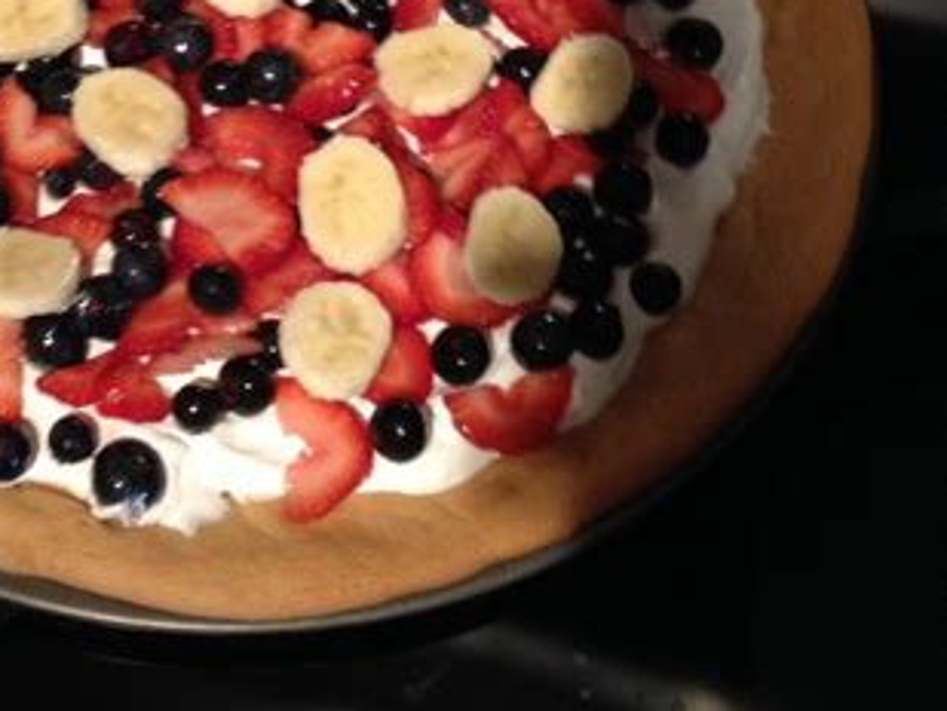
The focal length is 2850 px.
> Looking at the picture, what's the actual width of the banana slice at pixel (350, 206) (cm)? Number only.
3
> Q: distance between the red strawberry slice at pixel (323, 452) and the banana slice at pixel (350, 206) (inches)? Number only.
3
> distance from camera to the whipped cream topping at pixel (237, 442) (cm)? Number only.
75
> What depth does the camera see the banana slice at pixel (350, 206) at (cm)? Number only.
77
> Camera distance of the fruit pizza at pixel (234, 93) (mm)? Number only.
799
